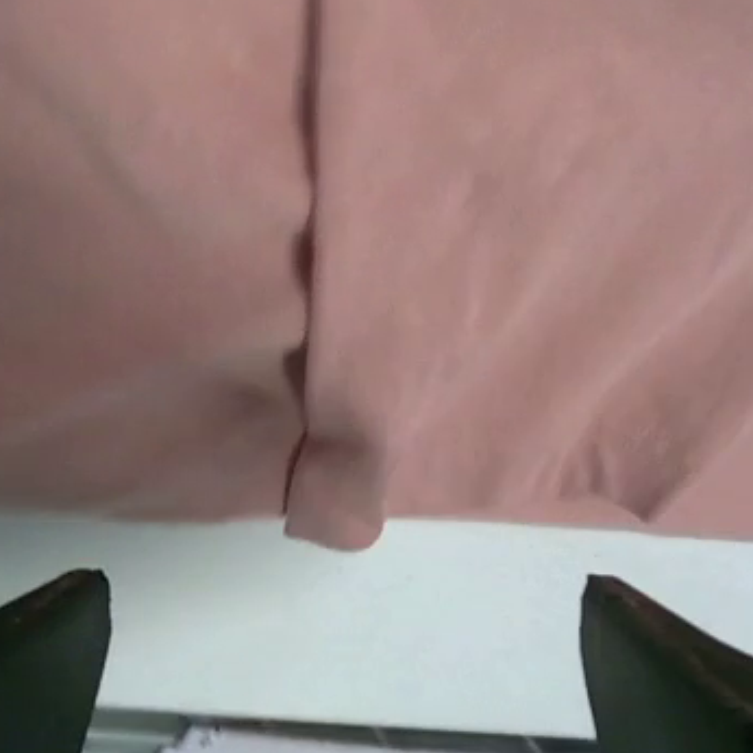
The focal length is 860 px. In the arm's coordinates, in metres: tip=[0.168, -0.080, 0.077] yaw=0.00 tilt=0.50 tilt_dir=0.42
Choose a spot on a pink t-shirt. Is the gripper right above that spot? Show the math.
Pink t-shirt: pixel (562, 249)
Going straight down, the gripper lands at: (218, 402)
Offset right in the image ≈ 0.089 m
Offset up in the image ≈ 0.021 m
Image right, in the arm's axes = (cos(yaw), sin(yaw)) = (cos(0.00), sin(0.00)) = (1.000, 0.000)
Image up, in the arm's axes = (-sin(yaw), cos(yaw)) = (0.000, 1.000)
Move = offset right * image right + offset up * image up = 0.089 * (1.000, 0.000) + 0.021 * (0.000, 1.000) = (0.089, 0.021) m
Goal = tip + move = (0.168, -0.080) + (0.089, 0.021) = (0.257, -0.059) m
Length of the move = sqrt(0.089^2 + 0.021^2) = 0.091 m
Lined up (within 0.02 m)? 0.091 >= 0.02, so no
